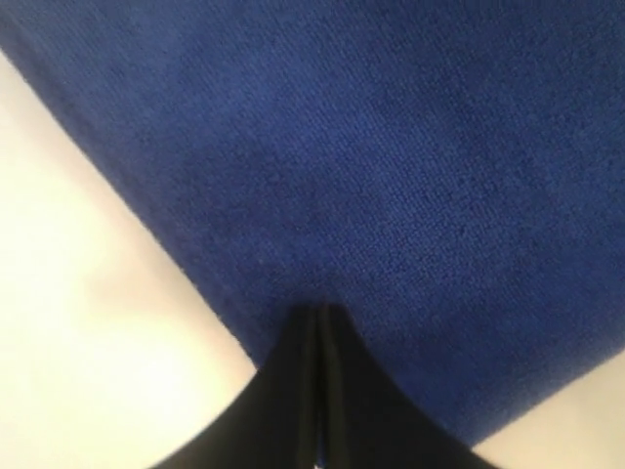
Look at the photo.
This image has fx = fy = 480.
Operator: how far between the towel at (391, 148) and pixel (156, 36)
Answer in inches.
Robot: The distance is about 2.2in.
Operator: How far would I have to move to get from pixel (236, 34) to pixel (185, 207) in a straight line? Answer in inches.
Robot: Approximately 1.6in.
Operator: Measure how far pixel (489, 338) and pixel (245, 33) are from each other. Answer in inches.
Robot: Around 3.6in, point to point.
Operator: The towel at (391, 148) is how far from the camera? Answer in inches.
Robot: 4.4in from the camera.
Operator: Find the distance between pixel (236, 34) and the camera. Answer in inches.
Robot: The depth is 4.1in.
